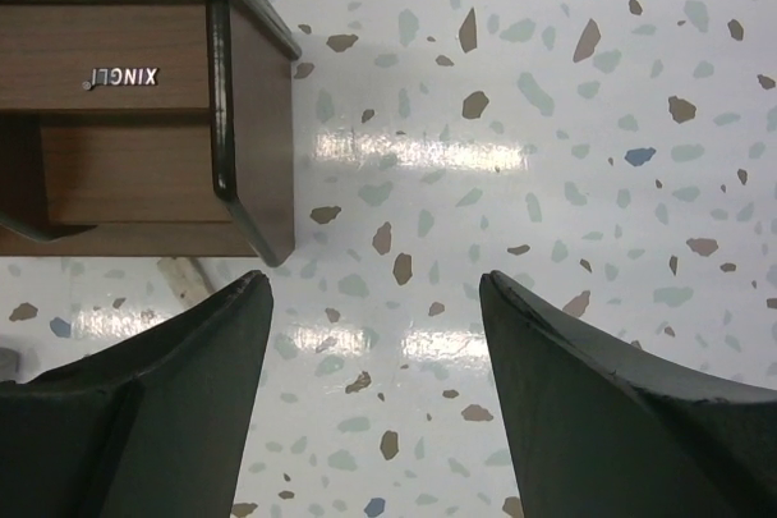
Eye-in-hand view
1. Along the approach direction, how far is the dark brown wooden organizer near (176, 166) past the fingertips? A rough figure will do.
about 0.08 m
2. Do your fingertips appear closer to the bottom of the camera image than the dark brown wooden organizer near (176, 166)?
yes
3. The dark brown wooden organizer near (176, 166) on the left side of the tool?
yes
